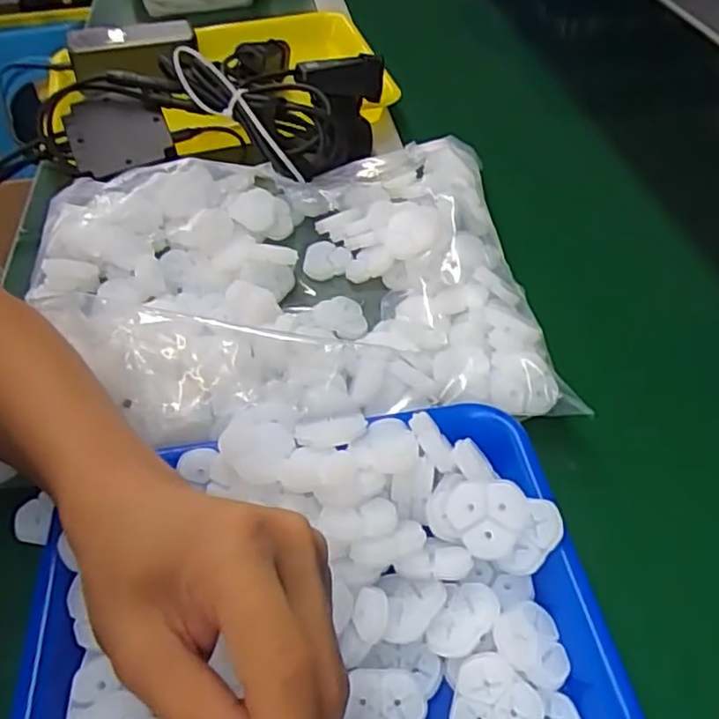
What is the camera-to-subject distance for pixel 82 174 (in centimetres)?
52.4

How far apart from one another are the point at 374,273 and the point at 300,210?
0.100 m

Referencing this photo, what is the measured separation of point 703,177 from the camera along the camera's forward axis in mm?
1316

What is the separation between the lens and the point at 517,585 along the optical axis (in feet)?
1.034

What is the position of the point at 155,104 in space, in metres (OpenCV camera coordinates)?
(-0.169, -0.211, 0.551)

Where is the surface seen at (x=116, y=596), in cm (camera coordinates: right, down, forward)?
(-7.6, 7.4, 20.9)

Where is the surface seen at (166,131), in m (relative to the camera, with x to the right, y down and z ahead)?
(-0.162, -0.191, 0.558)

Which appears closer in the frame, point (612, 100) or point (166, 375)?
point (166, 375)

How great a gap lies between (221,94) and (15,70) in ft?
4.175

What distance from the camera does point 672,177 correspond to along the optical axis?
1.331 meters

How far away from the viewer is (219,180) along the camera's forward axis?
520 millimetres

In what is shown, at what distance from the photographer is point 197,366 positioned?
37.1 centimetres

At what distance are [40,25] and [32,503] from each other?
4.967 ft

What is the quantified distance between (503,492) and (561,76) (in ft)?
3.061

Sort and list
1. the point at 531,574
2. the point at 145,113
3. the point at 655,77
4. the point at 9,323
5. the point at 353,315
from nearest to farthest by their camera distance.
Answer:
the point at 531,574 < the point at 9,323 < the point at 353,315 < the point at 145,113 < the point at 655,77

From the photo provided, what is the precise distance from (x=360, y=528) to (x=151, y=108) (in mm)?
416

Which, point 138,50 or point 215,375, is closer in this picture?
point 215,375

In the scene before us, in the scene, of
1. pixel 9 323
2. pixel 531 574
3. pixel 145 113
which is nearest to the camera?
pixel 531 574

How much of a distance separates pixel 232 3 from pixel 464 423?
774 millimetres

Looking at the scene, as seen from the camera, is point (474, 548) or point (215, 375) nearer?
point (474, 548)

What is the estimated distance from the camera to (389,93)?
2.086 ft

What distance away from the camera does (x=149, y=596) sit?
0.663 feet

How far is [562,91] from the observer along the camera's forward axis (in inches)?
42.64
